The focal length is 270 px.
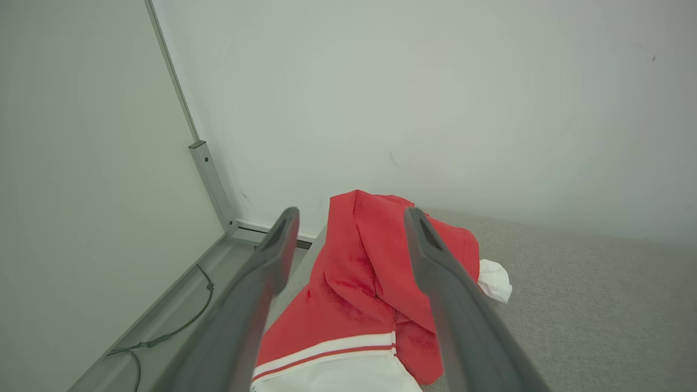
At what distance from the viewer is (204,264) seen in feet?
2.569

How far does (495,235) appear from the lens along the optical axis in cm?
35.4

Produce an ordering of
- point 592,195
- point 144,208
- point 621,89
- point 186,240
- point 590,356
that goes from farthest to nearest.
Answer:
point 186,240 → point 144,208 → point 592,195 → point 621,89 → point 590,356

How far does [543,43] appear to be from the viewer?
0.387 metres

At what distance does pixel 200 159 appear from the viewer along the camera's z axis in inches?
25.93

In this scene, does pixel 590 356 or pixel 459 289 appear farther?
pixel 590 356

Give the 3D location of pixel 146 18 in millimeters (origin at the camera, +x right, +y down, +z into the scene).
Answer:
(-395, -333, 500)

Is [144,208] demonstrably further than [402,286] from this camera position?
Yes

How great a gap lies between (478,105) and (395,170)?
7.97 inches

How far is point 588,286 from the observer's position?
0.274 m

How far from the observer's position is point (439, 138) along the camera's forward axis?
0.513 metres

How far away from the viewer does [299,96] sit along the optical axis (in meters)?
0.566

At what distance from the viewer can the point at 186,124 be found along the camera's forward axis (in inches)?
24.31

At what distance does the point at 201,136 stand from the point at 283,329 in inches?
23.04

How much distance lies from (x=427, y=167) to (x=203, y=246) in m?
0.623

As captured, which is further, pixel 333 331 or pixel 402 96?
pixel 402 96

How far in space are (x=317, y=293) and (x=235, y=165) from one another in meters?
0.571

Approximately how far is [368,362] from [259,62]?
570mm

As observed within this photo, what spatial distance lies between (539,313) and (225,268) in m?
0.764

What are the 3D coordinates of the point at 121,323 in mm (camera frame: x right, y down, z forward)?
(-486, 290, 549)

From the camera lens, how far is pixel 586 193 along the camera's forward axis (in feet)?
1.558

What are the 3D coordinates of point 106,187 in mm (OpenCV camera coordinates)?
(-454, -2, 484)

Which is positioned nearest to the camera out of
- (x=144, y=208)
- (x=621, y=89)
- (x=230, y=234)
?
(x=621, y=89)
